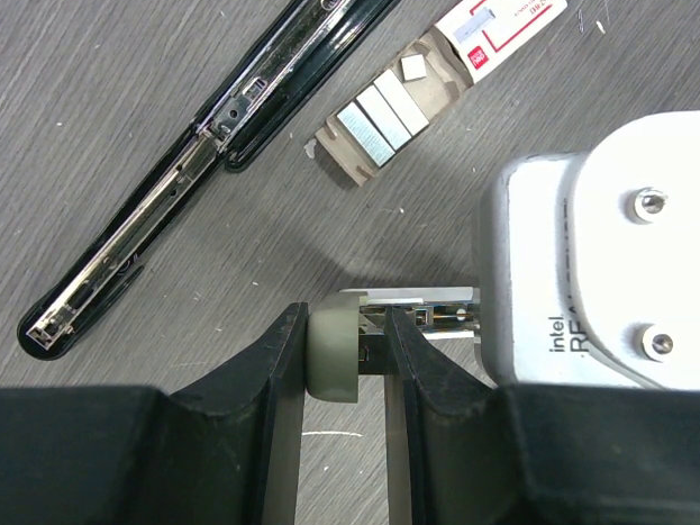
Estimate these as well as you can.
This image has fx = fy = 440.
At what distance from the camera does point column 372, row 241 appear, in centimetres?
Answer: 26.0 centimetres
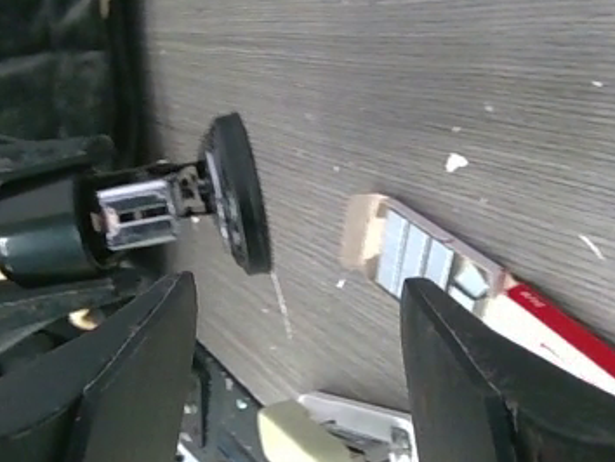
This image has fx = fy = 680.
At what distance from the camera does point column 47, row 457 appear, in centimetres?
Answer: 6.5 centimetres
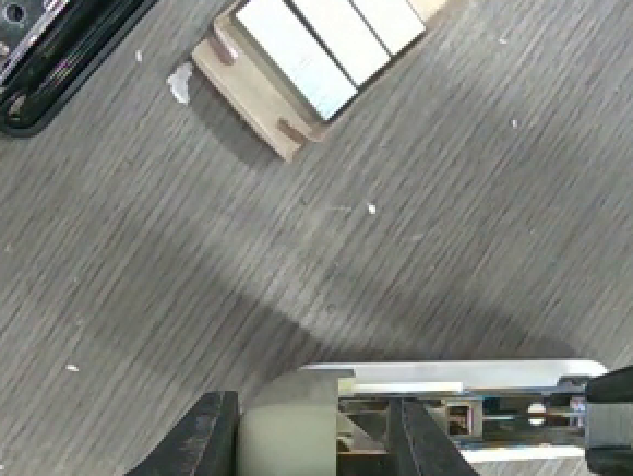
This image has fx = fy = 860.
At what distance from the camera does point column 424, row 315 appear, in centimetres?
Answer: 25.5 centimetres
